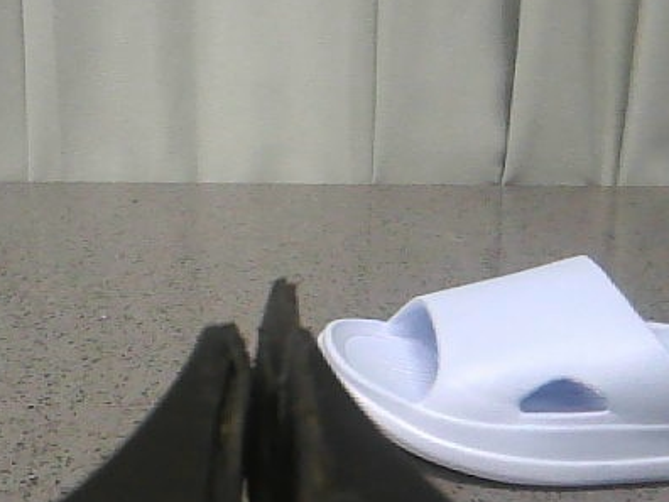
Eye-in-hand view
Between pixel (477, 264) and pixel (112, 191), the one closer to the camera is pixel (477, 264).
Between pixel (92, 499) and pixel (484, 443), the one closer to the camera is pixel (92, 499).
Between pixel (41, 350) and pixel (649, 296), the one closer to the camera is pixel (41, 350).
